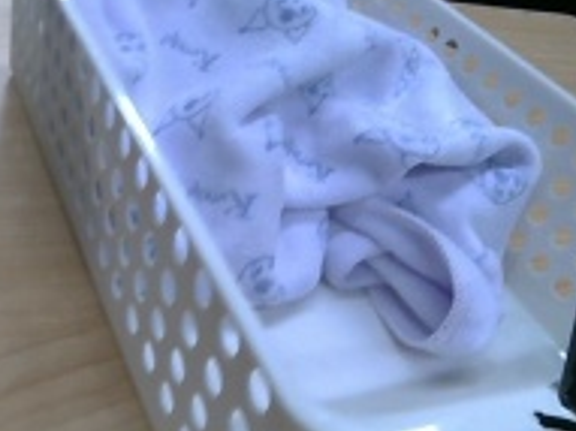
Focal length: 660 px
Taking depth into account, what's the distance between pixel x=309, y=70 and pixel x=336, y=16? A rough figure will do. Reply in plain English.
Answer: Roughly 3 centimeters in a straight line.
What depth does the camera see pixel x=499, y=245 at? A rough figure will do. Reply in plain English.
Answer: Somewhere near 31 centimeters.
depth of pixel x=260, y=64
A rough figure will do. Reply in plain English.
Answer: I'd estimate 25 centimeters.
